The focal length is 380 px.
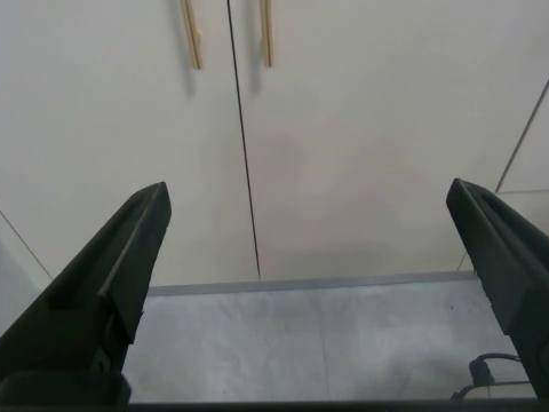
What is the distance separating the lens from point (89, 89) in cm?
44.3

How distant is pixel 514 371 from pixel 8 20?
94.9 centimetres

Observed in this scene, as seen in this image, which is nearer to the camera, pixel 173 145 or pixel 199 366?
pixel 173 145

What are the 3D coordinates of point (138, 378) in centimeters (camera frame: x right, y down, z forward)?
(-25.6, 32.5, 70.1)

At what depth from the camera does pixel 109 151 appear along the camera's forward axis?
50.4 cm

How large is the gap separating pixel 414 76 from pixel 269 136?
19.6 cm

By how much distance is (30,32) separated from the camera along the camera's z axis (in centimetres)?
39.8

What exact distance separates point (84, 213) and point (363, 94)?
446mm

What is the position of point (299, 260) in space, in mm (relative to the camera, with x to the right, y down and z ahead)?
(45, 98, 680)

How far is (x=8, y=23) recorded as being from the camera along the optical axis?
39.1 cm

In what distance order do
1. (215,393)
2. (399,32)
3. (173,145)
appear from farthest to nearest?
(215,393) > (173,145) > (399,32)

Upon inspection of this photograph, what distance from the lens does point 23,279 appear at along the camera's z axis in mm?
663

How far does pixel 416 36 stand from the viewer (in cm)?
41.7

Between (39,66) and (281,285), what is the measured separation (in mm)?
577

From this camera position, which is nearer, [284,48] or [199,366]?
[284,48]

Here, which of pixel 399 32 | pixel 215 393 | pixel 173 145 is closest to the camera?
pixel 399 32

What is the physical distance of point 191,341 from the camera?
2.442 ft

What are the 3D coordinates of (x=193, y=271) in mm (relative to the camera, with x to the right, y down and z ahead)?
(-148, 119, 683)

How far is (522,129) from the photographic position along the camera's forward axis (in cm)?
51.4

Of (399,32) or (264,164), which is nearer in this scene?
(399,32)

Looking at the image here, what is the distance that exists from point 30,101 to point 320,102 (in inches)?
13.87

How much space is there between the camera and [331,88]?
456 millimetres

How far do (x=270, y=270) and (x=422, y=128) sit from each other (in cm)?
36.2
